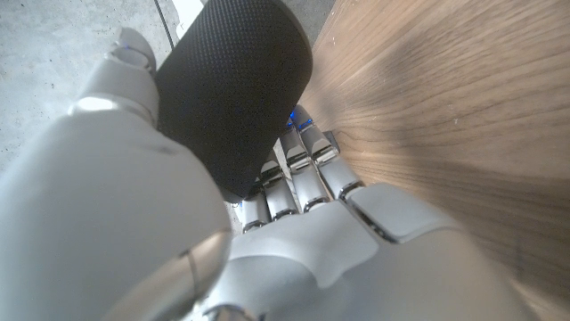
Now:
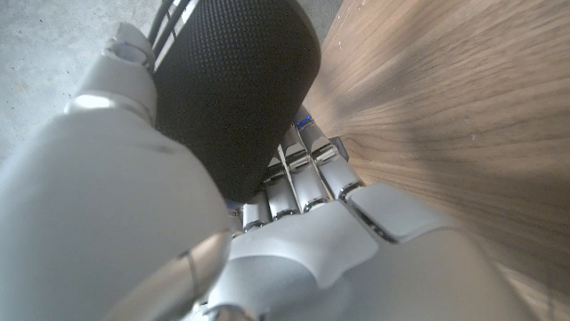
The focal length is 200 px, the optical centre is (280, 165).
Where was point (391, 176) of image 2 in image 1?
[380, 165]
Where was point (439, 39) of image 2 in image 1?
[426, 31]
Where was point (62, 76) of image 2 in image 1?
[45, 64]
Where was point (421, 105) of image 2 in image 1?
[409, 94]
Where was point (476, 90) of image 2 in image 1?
[458, 77]
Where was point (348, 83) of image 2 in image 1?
[341, 77]
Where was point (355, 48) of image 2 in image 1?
[348, 43]
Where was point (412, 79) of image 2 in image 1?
[402, 70]
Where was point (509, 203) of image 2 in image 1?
[486, 179]
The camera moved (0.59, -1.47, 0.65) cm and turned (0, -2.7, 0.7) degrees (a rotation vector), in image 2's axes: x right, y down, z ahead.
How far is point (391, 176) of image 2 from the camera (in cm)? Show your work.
Match in image 1: (380, 165)
Lens distortion: small
With the camera's turn undone = (380, 165) rotated by (0, 2.7, -0.7) degrees = (392, 164)
Parallax in y = 164 − 176 = -12 px
Pixels from centre = 164 − 165 = -1 px
Depth = (focal length × move down − pixels from centre × move ahead) / parallax = (200 × (-1.47) − (-1) × 0.65) / (-12) = (-294 − (-0.65)) / (-12) = -293.35 / (-12) = 24.4 cm
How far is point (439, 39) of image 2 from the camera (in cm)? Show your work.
Match in image 1: (426, 31)
Lens distortion: small, but non-square pixels can throw off triangulation
Depth ≈ 15.0 cm
